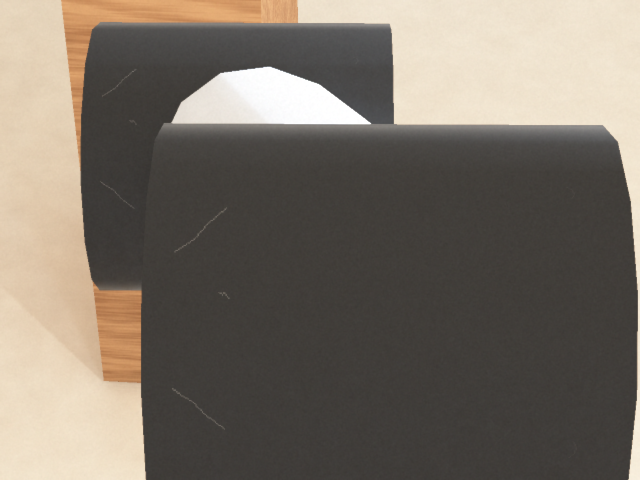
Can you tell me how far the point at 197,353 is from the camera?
0.914 ft

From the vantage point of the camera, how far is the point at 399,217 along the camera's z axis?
0.284 meters

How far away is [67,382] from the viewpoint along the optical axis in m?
2.346

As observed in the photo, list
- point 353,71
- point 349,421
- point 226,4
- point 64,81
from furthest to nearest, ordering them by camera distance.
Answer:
point 64,81 → point 226,4 → point 353,71 → point 349,421

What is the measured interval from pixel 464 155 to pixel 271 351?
5.0cm

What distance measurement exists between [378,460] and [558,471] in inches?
1.20

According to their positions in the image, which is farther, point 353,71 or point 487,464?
point 353,71

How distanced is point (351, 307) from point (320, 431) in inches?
0.86

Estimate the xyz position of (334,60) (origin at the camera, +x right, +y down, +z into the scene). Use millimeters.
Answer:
(4, -48, 450)

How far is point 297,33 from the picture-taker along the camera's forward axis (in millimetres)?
460

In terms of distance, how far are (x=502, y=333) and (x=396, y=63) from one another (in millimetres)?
2717

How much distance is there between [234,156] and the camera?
29.5cm

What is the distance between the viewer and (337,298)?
27.8 centimetres

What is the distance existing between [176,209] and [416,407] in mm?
52

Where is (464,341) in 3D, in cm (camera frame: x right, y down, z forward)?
(2.4, 1.7, 27.8)

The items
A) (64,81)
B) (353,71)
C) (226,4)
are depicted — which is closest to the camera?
(353,71)

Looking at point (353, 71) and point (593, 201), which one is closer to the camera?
point (593, 201)

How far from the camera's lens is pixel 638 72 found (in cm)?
295.1

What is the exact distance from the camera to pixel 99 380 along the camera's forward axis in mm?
2350

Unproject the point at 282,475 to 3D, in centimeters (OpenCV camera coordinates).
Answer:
(-0.6, 4.0, 28.6)

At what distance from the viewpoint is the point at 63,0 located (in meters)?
1.956

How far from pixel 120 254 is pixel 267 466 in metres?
0.178

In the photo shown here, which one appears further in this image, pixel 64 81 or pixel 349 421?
pixel 64 81
